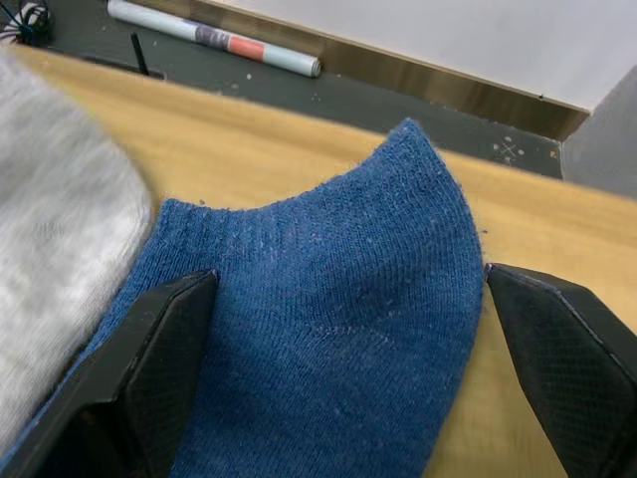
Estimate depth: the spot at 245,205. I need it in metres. 0.129 metres.
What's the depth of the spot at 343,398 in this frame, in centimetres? 9.1 centimetres.
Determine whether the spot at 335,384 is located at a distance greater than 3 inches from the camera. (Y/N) Y.
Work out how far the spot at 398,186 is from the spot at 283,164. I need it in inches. 1.9 inches.
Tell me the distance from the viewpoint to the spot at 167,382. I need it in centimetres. 7.2 centimetres.
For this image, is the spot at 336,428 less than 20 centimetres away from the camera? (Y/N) Y.
